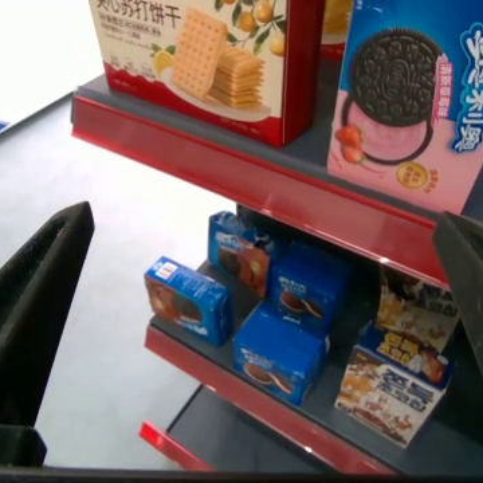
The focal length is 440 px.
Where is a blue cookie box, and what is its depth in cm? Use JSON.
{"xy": [310, 274], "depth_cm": 65.3}
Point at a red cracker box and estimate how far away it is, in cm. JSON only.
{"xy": [215, 58], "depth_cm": 31.7}
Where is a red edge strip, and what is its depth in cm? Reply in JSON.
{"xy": [291, 424], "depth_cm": 61.4}
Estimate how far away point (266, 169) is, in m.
0.327
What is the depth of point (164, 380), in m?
1.170
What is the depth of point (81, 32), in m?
2.042
